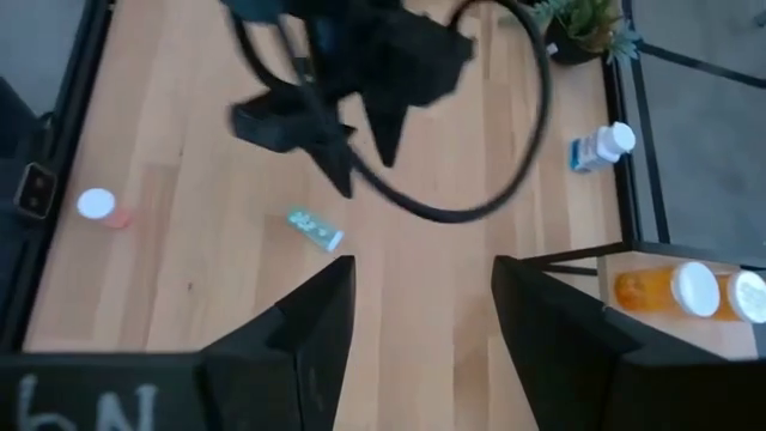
**lateral offset of the white cap at 695,285 from the gripper fingers?**
That's 9.8 inches to the right.

**In the gripper's camera frame: up or down to point at the white cap at 695,285?**
Shift down.

